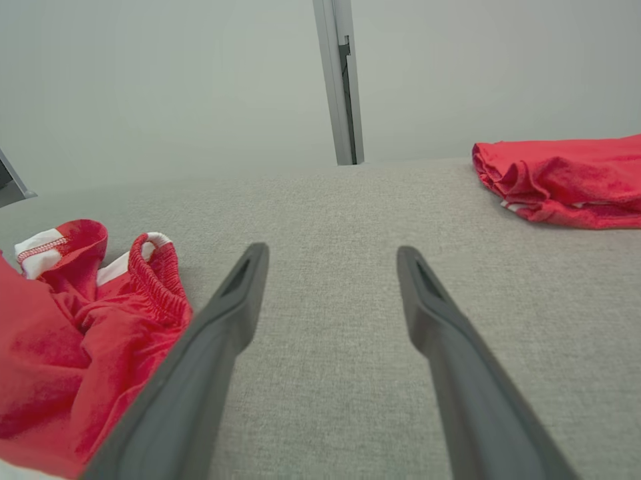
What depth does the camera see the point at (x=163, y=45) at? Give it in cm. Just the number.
67.4
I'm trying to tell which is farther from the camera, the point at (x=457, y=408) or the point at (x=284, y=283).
point at (x=284, y=283)
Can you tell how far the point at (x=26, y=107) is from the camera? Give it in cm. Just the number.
82.7
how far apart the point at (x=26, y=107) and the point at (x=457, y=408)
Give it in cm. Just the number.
115.0
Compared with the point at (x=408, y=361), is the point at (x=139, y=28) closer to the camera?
nope
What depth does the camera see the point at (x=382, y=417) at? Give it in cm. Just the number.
16.6
